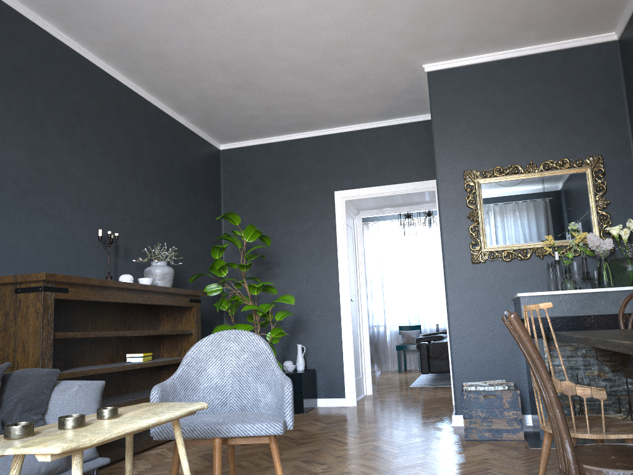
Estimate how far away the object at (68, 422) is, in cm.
157.3
